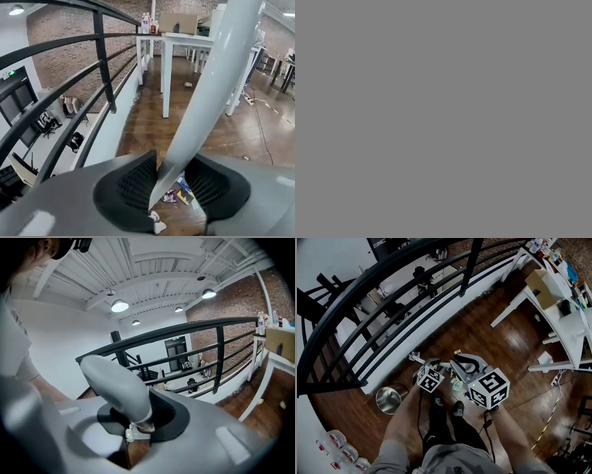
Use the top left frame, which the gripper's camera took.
<question>the depth at the trash located at [171, 195] (mm)?</question>
<answer>Approximately 577mm.</answer>
<question>How far away does the spot at [81, 84] sit from the point where this was shot (mm)?</question>
<answer>The camera is 4173mm from the spot at [81, 84].</answer>
<question>Range to the spot at [222, 132] (mm)?</question>
<answer>Somewhere near 879mm.</answer>
<question>How far is the spot at [146, 112] from where the picture was taken (mm)?</question>
<answer>It's about 1155mm away.</answer>
<question>How far does the spot at [167, 88] lie from the point of view of this shot (mm)?</question>
<answer>It's about 863mm away.</answer>
